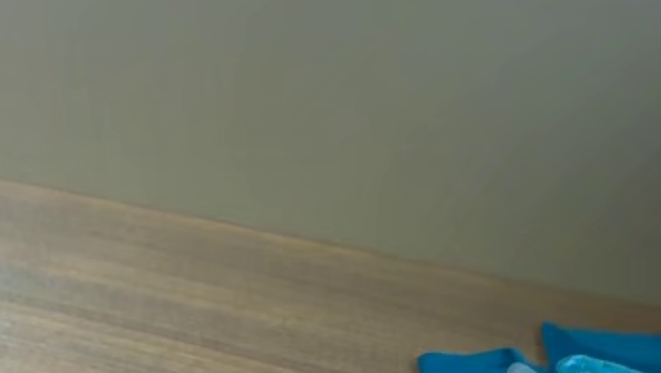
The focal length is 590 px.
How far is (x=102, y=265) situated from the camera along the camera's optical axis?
512mm

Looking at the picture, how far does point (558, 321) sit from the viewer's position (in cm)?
55.5

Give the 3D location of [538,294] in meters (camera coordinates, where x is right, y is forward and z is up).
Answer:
(0.207, 0.601, -0.109)

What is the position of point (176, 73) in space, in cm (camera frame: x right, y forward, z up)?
(-15.5, 58.8, 11.3)

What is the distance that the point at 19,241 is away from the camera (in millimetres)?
526

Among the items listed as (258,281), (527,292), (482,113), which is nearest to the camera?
(258,281)

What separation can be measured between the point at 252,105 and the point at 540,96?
10.55 inches

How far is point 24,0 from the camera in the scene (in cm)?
57.9

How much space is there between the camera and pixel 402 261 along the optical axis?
0.623 meters

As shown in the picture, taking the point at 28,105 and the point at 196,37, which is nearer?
the point at 196,37

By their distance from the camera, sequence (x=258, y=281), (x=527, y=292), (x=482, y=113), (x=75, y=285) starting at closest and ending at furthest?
1. (x=75, y=285)
2. (x=258, y=281)
3. (x=482, y=113)
4. (x=527, y=292)

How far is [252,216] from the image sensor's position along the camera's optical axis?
634 mm

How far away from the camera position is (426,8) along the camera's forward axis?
53.8cm

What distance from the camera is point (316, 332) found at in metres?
0.469

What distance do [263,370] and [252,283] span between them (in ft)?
0.420

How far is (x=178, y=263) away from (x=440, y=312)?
0.246 meters

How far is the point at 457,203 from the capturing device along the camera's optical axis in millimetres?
601

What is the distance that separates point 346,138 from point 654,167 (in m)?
0.282

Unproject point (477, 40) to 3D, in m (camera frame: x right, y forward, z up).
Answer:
(0.127, 0.543, 0.127)

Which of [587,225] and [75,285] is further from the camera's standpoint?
[587,225]

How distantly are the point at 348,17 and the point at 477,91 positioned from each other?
0.444 ft

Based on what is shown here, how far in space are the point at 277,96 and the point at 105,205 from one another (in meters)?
0.230

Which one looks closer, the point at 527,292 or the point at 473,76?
the point at 473,76
